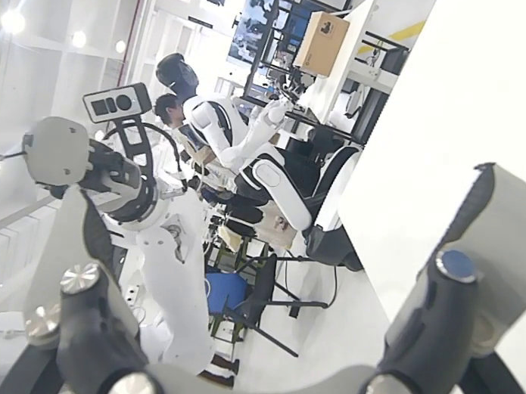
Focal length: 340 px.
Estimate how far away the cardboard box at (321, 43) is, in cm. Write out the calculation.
Real size ≈ 33.0 cm
Edge pixels: (310, 73), (332, 15)
Size in pixels = √((332 - 310)² + (73 - 15)²) = 62 px
Depth = focal length × real size / size in pixels = 340 × 33.0 / 62 = 181.0 cm
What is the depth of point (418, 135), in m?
0.454
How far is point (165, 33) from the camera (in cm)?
520.2
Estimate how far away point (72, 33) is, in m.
4.190
